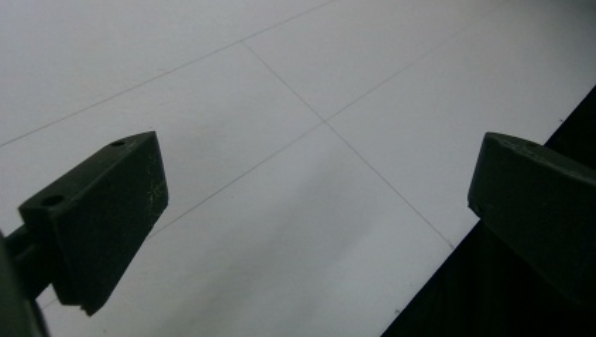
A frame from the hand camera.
**Question:** Can you measure the surface at (x=358, y=41) to the surface at (x=199, y=272)?
**Answer:** About 20.6 centimeters apart.

**Question:** Can you measure the surface at (x=346, y=322) to the surface at (x=338, y=55)?
**Answer:** About 18.4 centimeters apart.

**Question:** Can you measure the surface at (x=95, y=43) to the surface at (x=451, y=85)?
**Answer:** About 26.1 centimeters apart.

**Question:** For my depth test, please say which of the surface at (x=358, y=41) and the surface at (x=346, y=322) is the farther object.
**Answer:** The surface at (x=358, y=41) is further away.

